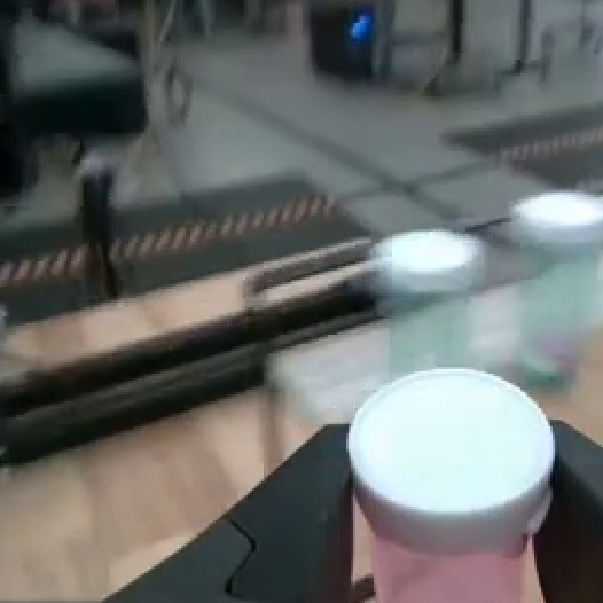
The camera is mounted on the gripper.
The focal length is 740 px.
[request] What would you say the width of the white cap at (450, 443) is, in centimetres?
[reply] 2.5 centimetres
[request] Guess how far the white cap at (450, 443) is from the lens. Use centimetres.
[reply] 9.3 centimetres
